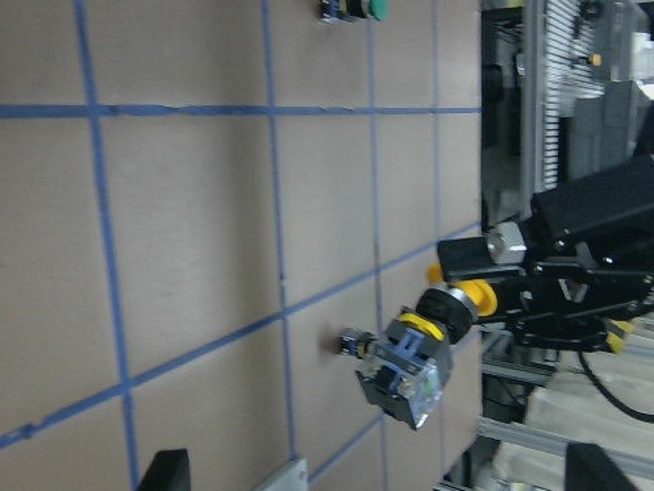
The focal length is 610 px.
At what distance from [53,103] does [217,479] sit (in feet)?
1.403

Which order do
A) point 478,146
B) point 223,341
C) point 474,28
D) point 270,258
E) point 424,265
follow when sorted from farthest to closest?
point 478,146 > point 474,28 > point 424,265 > point 270,258 > point 223,341

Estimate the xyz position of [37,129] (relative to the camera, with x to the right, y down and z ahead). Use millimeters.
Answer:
(-219, -88, 460)

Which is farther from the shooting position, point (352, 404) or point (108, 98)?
point (352, 404)

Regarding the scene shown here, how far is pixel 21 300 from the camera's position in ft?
1.517

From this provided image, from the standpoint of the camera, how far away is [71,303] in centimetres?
49.9

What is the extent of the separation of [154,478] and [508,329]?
328 mm

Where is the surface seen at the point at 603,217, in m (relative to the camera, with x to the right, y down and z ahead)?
(0.151, -0.015, 0.333)

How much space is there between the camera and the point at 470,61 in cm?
119.6

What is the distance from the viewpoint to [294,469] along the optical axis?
773 mm

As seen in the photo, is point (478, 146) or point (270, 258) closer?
point (270, 258)

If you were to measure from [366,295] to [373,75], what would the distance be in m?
0.324

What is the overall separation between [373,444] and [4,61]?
0.770 meters

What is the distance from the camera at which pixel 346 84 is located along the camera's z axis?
822mm

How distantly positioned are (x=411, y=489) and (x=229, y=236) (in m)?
0.709

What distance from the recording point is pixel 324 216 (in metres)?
0.803

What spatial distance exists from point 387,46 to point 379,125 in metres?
0.119

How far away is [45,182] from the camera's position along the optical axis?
1.541ft

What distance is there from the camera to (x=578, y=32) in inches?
79.73

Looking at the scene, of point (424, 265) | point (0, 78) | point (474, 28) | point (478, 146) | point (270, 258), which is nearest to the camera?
point (0, 78)

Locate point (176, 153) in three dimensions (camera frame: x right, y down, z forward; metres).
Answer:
(-0.142, -0.088, 0.578)

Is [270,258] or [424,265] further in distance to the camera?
[424,265]

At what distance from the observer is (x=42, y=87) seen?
0.460 metres
